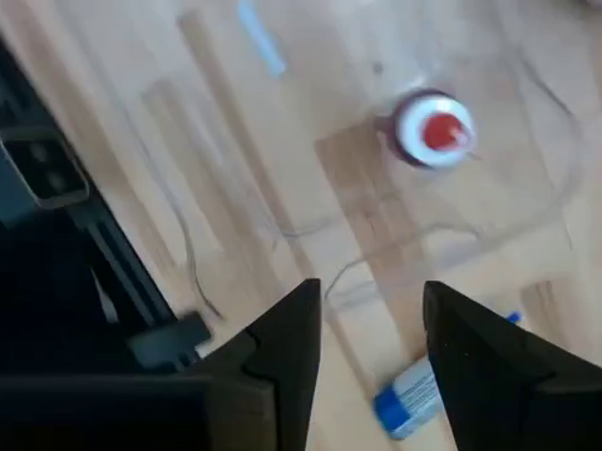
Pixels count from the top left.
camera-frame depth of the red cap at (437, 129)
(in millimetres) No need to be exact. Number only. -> 155
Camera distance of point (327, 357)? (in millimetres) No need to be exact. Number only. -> 297
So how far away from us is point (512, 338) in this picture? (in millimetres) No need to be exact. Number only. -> 68
